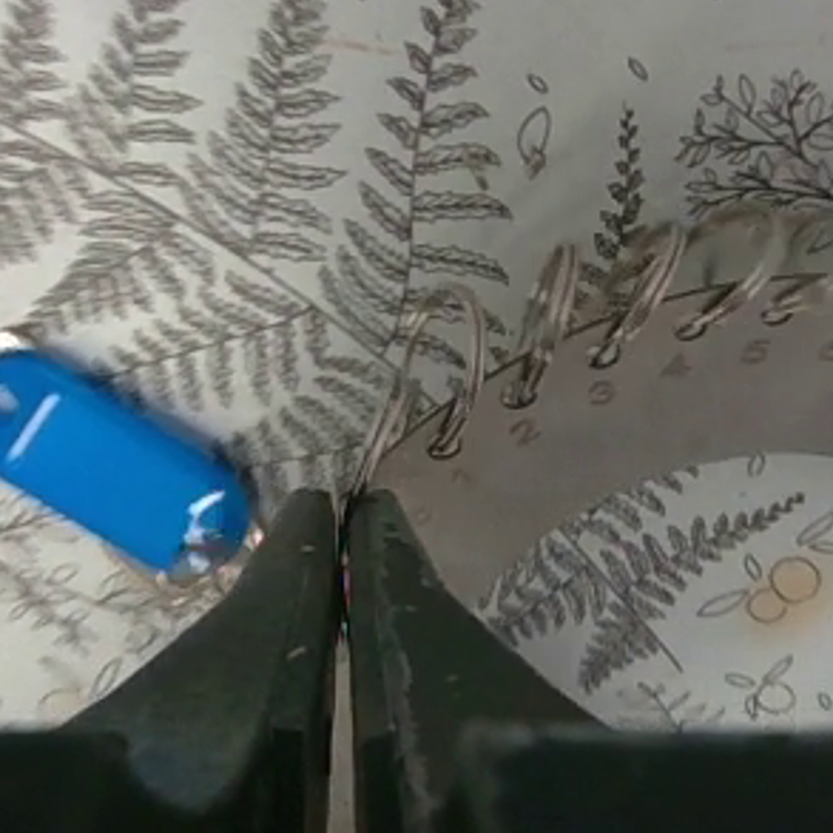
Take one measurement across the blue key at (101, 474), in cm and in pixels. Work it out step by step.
True size ≈ 2.2 cm
Endpoints: (73, 522), (146, 401)
Size in pixels = √((146 - 73)² + (522 - 401)²) = 141 px
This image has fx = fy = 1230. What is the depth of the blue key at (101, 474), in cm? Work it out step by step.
Distance from the camera = focal length × true size / size in pixels = 1230 × 2.2 / 141 = 19.2 cm
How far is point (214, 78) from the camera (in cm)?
16.6
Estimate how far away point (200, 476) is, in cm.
18.6
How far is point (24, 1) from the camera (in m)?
0.162
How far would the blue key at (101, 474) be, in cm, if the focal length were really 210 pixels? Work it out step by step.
Distance from the camera = focal length × true size / size in pixels = 210 × 2.2 / 141 = 3.3 cm
